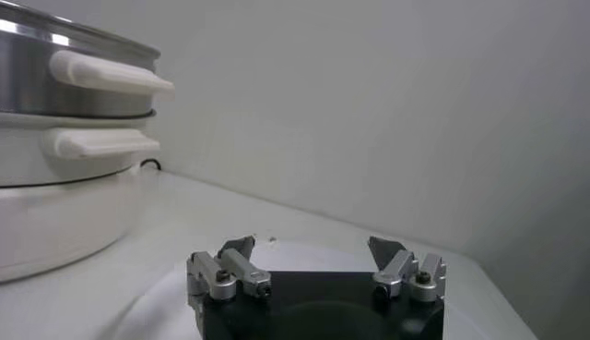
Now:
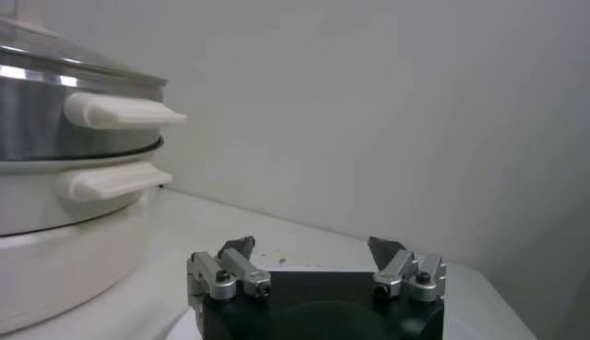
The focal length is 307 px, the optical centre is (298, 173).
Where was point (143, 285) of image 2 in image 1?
[131, 253]
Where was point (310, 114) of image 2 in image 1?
[306, 98]
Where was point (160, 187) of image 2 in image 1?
[158, 168]
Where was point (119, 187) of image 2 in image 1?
[104, 146]
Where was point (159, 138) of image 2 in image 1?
[151, 110]
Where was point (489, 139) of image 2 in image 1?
[486, 125]
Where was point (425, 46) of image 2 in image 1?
[422, 31]
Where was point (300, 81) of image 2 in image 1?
[298, 66]
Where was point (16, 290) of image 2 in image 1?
[2, 242]
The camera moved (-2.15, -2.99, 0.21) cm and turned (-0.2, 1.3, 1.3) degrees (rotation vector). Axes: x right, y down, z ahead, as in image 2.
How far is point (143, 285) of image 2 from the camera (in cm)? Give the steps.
Same point in image 1: (131, 253)
Lens distortion: small
Corrected for the turn = (131, 253) rotated by (0.2, -1.3, -1.3) degrees = (124, 257)
Shift in y = 257 - 285 = -28 px
Pixels from centre = 257 - 173 = 84 px
Depth = (focal length × move down - pixels from centre × move ahead) / shift = (307 × (-2.99) - 84 × 0.21) / (-28) = (-917.93 - 17.64) / (-28) = -935.57 / (-28) = 33.4 cm
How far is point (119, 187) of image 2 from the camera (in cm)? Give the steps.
Same point in image 1: (104, 146)
Lens distortion: small
Corrected for the turn = (104, 146) rotated by (0.2, -1.3, -1.3) degrees = (93, 149)
Shift in y = 149 - 187 = -38 px
Pixels from centre = 149 - 173 = -24 px
Depth = (focal length × move down - pixels from centre × move ahead) / shift = (307 × (-2.99) - (-24) × 0.21) / (-38) = (-917.93 - (-5.04)) / (-38) = -912.89 / (-38) = 24.0 cm
